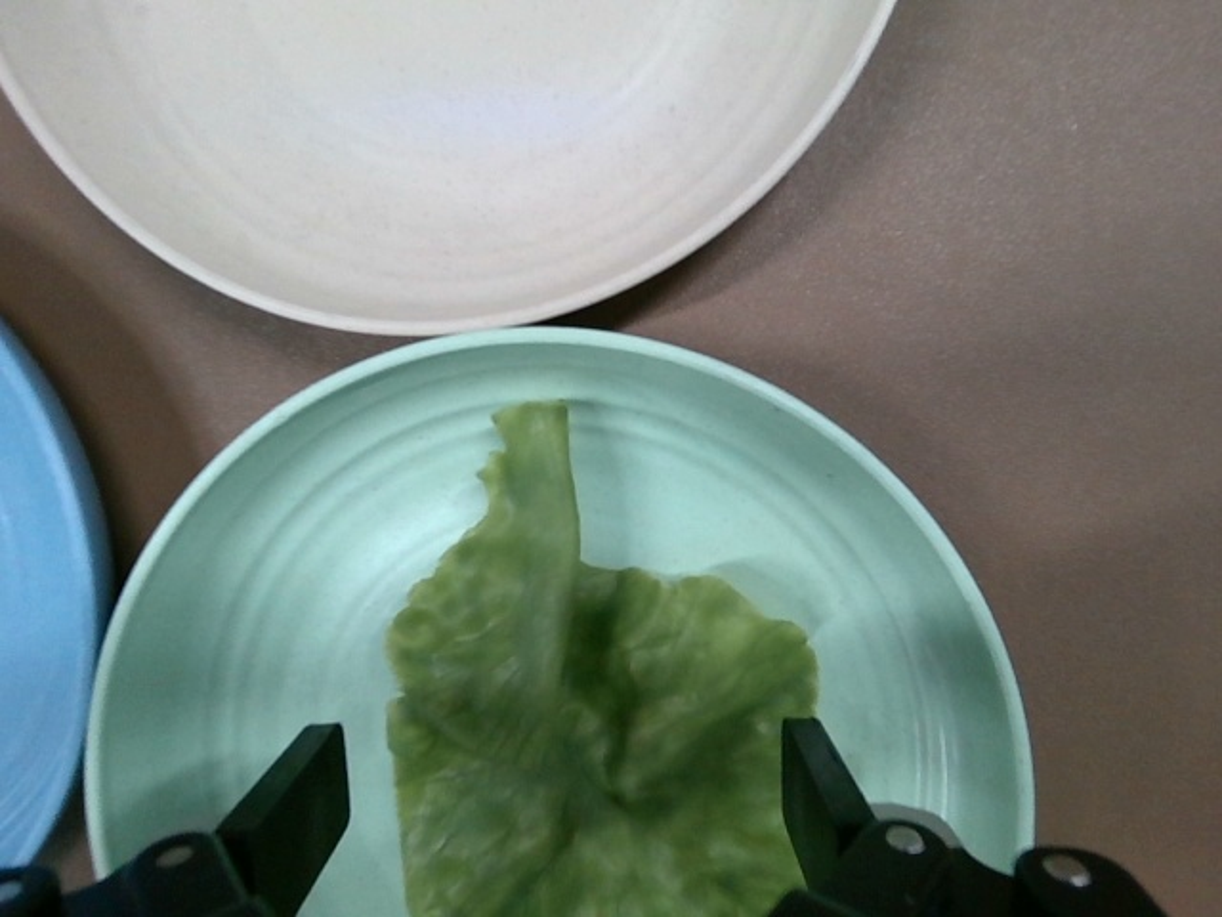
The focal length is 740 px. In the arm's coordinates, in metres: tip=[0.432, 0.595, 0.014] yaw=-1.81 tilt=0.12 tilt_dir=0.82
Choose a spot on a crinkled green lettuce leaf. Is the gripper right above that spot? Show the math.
Crinkled green lettuce leaf: pixel (592, 717)
Where the gripper would land: (567, 730)
Gap right in the image ~ 0.006 m
Gap up in the image ~ 0.004 m
Image right, in the arm's axes = (cos(yaw), sin(yaw)) = (cos(-1.81), sin(-1.81)) = (-0.237, -0.972)
Image up, in the arm's axes = (-sin(yaw), cos(yaw)) = (0.972, -0.237)
Move = gap right * image right + gap up * image up = 0.006 * (-0.237, -0.972) + 0.004 * (0.972, -0.237) = (0.002, -0.007) m
Goal = tip + move = (0.432, 0.595) + (0.002, -0.007) = (0.434, 0.588) m
Distance to move = sqrt(0.002**2 + (-0.007)**2) = 0.007 m
Lined up (within 0.02 m)? 0.007 < 0.02, so yes
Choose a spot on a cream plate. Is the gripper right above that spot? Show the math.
Cream plate: pixel (438, 153)
Where the gripper would land: (567, 730)
Gap right in the image ~ -0.027 m
Gap up in the image ~ 0.128 m
Image right, in the arm's axes = (cos(yaw), sin(yaw)) = (cos(-1.81), sin(-1.81)) = (-0.237, -0.972)
Image up, in the arm's axes = (-sin(yaw), cos(yaw)) = (0.972, -0.237)
Move = gap right * image right + gap up * image up = -0.027 * (-0.237, -0.972) + 0.128 * (0.972, -0.237) = (0.131, -0.004) m
Goal = tip + move = (0.432, 0.595) + (0.131, -0.004) = (0.563, 0.591) m
Distance to move = sqrt(0.131**2 + (-0.004)**2) = 0.131 m
Lined up (within 0.02 m)? 0.131 >= 0.02, so no
